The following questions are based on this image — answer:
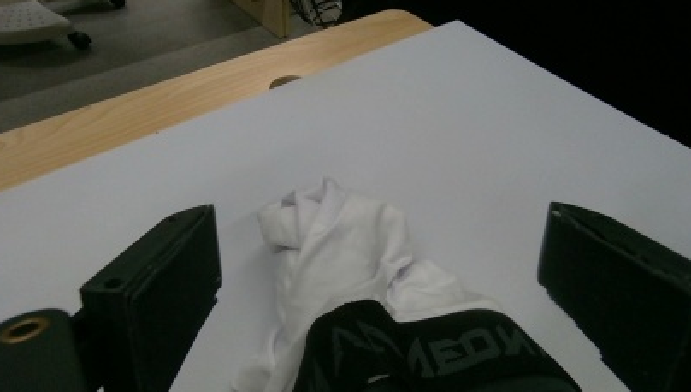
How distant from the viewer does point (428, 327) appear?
0.572ft

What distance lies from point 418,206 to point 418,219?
13mm

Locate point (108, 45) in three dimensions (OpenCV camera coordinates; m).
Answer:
(-0.941, -0.598, 1.439)

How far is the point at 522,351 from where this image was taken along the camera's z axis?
16.4 centimetres

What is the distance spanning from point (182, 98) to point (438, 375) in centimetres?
34.3

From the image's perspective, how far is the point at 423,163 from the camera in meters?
0.316

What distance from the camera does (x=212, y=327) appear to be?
0.688 ft

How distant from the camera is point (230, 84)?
0.390m

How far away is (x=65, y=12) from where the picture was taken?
5.116 feet

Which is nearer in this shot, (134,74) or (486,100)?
(486,100)

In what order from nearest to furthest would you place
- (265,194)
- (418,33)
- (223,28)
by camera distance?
(265,194)
(418,33)
(223,28)

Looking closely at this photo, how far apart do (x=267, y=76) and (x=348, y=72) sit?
90 mm

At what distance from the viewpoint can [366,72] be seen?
0.395 m

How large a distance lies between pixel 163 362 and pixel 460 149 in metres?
0.306

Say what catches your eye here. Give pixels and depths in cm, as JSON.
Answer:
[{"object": "white cloth", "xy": [336, 242], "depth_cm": 18.0}]

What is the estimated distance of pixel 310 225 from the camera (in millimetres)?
188

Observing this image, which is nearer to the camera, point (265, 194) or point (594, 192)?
point (265, 194)

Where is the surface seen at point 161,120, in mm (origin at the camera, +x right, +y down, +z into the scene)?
(-174, -71, 345)
